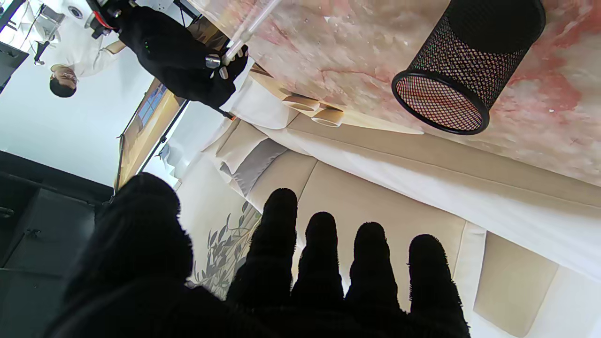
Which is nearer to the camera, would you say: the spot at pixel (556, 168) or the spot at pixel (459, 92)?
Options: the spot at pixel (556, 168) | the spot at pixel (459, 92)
the spot at pixel (459, 92)
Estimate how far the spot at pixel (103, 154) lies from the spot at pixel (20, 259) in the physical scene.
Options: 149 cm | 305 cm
149 cm
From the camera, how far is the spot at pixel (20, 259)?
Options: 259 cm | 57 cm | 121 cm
259 cm
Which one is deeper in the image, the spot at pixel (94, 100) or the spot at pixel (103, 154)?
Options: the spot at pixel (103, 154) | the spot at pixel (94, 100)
the spot at pixel (103, 154)
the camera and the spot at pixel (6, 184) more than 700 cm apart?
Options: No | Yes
No
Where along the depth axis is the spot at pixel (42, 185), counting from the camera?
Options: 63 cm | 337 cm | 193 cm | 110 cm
337 cm
